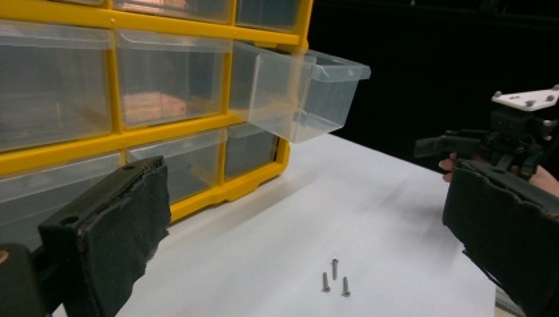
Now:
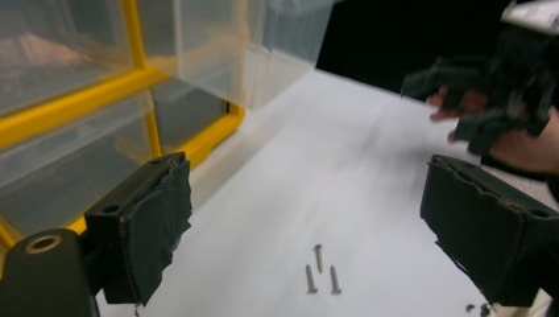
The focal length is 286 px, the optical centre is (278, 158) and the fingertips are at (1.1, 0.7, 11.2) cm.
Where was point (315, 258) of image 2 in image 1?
[331, 269]
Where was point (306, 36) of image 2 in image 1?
[336, 101]
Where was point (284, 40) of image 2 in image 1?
[318, 100]
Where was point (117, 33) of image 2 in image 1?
[214, 94]
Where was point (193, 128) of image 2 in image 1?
[247, 168]
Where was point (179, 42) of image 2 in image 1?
[253, 98]
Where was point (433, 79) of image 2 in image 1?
[441, 144]
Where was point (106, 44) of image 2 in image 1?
[206, 99]
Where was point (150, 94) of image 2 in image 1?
[227, 131]
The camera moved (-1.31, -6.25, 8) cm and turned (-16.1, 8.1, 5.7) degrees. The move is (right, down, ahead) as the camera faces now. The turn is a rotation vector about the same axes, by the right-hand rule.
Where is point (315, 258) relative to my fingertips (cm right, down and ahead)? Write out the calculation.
In image 1: (331, 269)
Lens distortion: small
With the camera's turn undone = (331, 269) rotated by (16.1, -8.1, -5.7) degrees = (294, 179)
Disparity in y = 179 − 258 = -79 px
Pixels from centre = 179 − 158 = 21 px
Depth = (focal length × move down − pixels from centre × move ahead) ÷ disparity = (286 × (-6.25) − 21 × 8) ÷ (-79) = (-1787.5 − 168) ÷ (-79) = -1955.5 ÷ (-79) = 24.8 cm
Right of the camera = (x − centre x) × depth ÷ focal length = (315 − 278) × 24.8 ÷ 286 = 3.2 cm
Down from the camera = (y − centre y) × depth ÷ focal length = (258 − 158) × 24.8 ÷ 286 = 8.7 cm
From the fingertips = (right, down, depth) − fingertips = (3.2, 8.7, 24.8) − (1.1, 0.7, 11.2) = (2.1, 8.0, 13.6) cm
Would closing now pinch that exact spot? no
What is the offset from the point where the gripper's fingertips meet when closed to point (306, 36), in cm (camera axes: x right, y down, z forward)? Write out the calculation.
In image 1: (336, 101)
Lens distortion: small
With the camera's turn undone = (336, 101) rotated by (16.1, -8.1, -5.7) degrees = (288, 8)
Disparity in y = 8 − 36 = -28 px
Pixels from centre = 8 − 158 = -150 px
Depth = (focal length × move down − pixels from centre × move ahead) ÷ disparity = (286 × (-6.25) − (-150) × 8) ÷ (-28) = (-1787.5 − (-1200)) ÷ (-28) = -587.5 ÷ (-28) = 21.0 cm
Right of the camera = (x − centre x) × depth ÷ focal length = (306 − 278) × 21.0 ÷ 286 = 2.1 cm
Down from the camera = (y − centre y) × depth ÷ focal length = (36 − 158) × 21.0 ÷ 286 = -9.0 cm
From the fingertips = (right, down, depth) − fingertips = (2.1, -9.0, 21.0) − (1.1, 0.7, 11.2) = (1.0, -9.7, 9.8) cm
Would closing now pinch that exact spot? no
